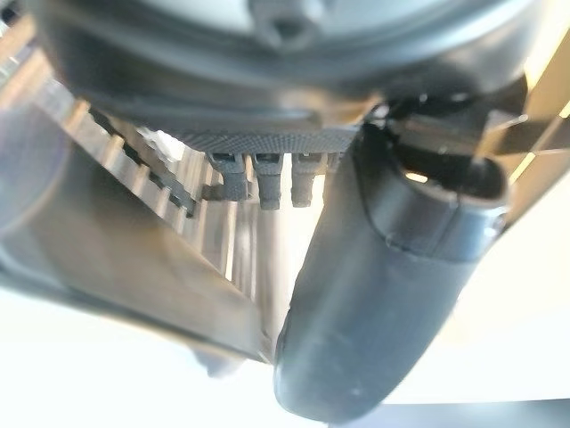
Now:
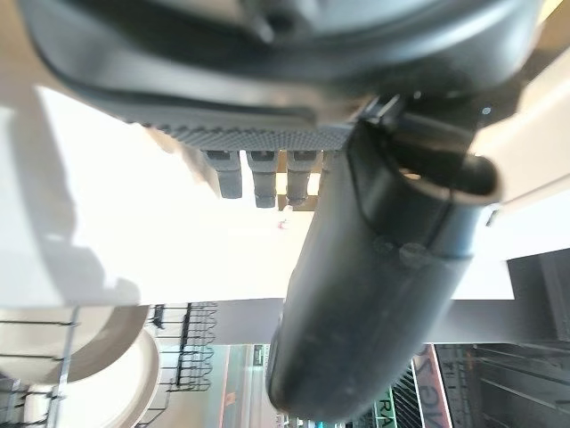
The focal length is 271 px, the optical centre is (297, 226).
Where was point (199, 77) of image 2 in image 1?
moved
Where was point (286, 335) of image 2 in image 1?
on the gripper
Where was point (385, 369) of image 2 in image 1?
on the gripper
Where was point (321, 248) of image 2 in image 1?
moved
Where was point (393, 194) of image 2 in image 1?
on the gripper
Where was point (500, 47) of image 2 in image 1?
on the gripper
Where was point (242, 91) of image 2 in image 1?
moved
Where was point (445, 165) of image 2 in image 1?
on the gripper
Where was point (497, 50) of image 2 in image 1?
on the gripper
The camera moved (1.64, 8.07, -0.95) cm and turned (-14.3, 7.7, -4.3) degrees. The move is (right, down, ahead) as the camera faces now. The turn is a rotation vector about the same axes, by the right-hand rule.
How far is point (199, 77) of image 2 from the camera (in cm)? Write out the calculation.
Match in image 1: it moved, so can't triangulate
Estimated depth ≈ 4.8 cm
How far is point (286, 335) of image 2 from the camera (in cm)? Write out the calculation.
Match in image 1: it moves with the camera, so can't triangulate
Estimated depth ≈ 7.8 cm
